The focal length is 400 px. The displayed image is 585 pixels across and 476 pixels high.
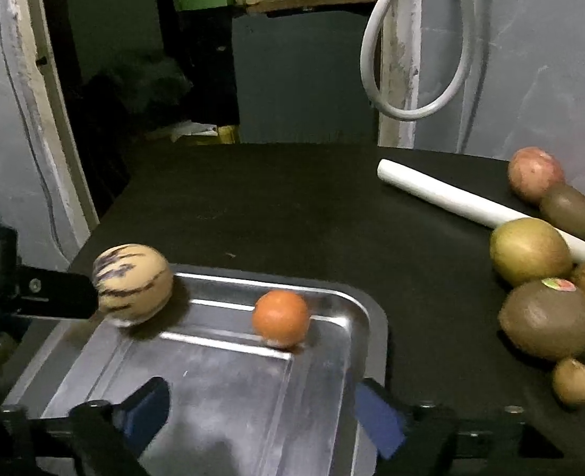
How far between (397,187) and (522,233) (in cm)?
15.0

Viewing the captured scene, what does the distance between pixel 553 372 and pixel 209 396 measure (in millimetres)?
205

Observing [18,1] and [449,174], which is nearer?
[449,174]

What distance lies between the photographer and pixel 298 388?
0.206 metres

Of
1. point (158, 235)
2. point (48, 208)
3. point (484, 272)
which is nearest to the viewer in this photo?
point (484, 272)

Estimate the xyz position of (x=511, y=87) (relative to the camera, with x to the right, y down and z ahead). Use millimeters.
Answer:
(311, -221, 474)

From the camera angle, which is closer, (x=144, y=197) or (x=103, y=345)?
(x=103, y=345)

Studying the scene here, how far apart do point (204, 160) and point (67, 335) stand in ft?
0.929

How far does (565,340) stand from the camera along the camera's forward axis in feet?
0.617

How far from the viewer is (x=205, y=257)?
1.000 ft

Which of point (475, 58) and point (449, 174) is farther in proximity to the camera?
point (475, 58)

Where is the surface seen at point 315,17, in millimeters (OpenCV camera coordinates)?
(69, -582, 935)

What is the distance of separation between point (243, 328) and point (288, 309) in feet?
0.137

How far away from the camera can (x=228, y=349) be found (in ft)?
0.752

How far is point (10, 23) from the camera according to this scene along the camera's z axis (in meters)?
0.583

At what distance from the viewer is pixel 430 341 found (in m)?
0.232

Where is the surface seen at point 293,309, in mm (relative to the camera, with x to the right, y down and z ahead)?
(0, 40, 218)

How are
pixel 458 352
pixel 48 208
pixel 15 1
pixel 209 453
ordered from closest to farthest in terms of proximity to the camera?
pixel 209 453 < pixel 458 352 < pixel 15 1 < pixel 48 208

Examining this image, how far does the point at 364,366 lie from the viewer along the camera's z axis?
203 millimetres

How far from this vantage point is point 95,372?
213mm

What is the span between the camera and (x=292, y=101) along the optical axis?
3.521ft

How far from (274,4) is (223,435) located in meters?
1.138

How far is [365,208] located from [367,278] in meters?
0.098
